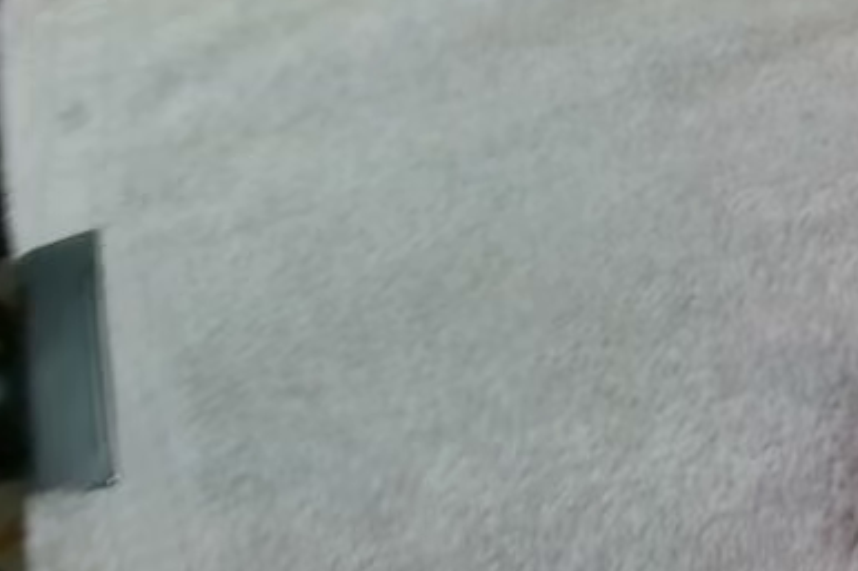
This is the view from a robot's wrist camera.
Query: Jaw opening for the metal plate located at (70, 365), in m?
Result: 0.021
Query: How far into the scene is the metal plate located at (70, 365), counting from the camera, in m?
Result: 0.344
